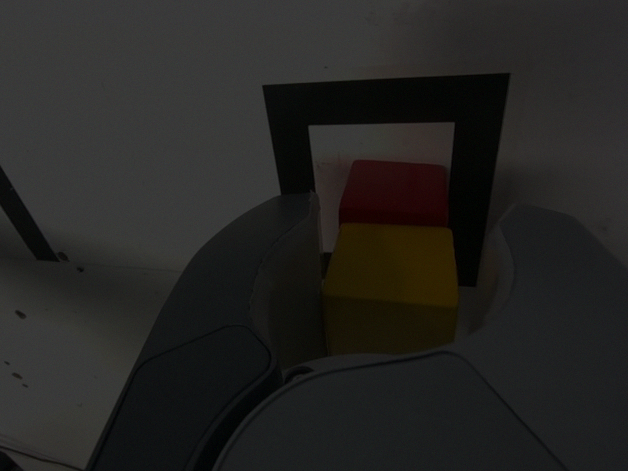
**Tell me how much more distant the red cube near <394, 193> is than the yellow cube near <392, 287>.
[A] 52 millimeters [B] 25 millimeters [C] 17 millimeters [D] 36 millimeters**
D

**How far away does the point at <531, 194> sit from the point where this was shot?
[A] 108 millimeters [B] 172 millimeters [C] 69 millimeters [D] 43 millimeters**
B

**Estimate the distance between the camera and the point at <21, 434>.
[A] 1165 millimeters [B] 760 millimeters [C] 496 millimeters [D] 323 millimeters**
C

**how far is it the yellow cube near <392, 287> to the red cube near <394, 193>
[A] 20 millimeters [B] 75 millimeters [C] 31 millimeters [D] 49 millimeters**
D

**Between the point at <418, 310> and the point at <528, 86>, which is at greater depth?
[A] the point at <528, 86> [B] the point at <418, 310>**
A

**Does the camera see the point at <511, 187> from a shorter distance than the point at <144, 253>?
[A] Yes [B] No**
A

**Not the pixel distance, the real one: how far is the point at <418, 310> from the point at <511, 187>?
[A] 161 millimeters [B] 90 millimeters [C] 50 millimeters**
B

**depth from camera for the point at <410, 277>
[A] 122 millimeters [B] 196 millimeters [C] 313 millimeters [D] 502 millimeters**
A

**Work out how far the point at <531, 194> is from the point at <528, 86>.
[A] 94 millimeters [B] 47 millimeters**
B

